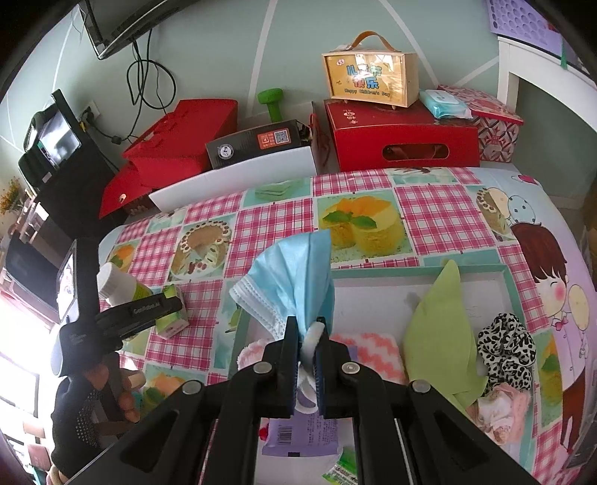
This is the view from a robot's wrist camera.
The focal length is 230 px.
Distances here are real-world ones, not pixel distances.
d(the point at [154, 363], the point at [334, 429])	0.249 m.
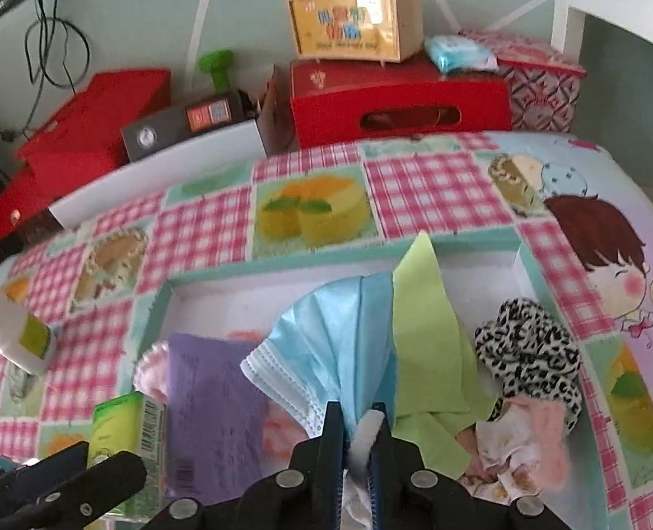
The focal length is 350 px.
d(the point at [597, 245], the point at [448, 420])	0.234 m.
